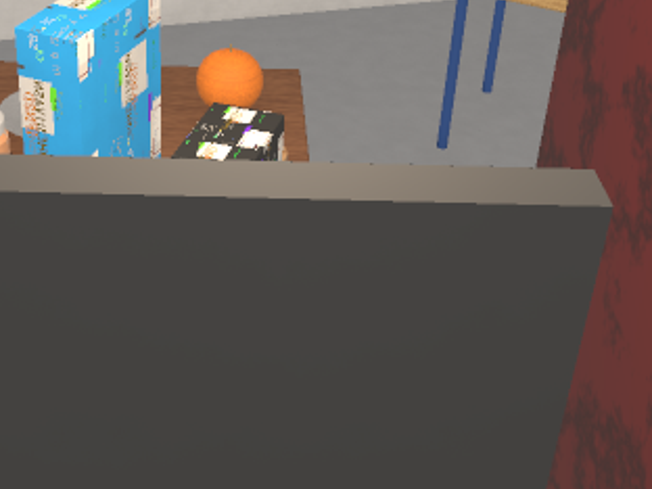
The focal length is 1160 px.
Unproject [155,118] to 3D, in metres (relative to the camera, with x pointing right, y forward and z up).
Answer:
(-0.170, 1.153, 0.127)

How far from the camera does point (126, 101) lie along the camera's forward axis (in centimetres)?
108.1

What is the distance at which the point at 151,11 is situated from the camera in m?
1.084

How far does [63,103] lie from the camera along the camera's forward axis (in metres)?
1.003

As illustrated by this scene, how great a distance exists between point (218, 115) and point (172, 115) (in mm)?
349

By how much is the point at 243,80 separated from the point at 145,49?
200 mm

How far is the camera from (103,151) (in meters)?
1.062

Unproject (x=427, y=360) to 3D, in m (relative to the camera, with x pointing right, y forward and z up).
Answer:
(0.029, 0.342, -0.034)

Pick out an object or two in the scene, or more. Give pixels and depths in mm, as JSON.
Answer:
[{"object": "box", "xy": [92, 72], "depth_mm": 1005}]

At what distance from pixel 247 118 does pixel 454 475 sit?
63.1 centimetres

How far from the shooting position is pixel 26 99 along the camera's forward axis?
1.016m

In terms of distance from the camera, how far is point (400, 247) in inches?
12.58

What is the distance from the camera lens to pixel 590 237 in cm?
32.2

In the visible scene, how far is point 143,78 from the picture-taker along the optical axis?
3.618 feet

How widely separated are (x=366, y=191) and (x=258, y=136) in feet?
2.073
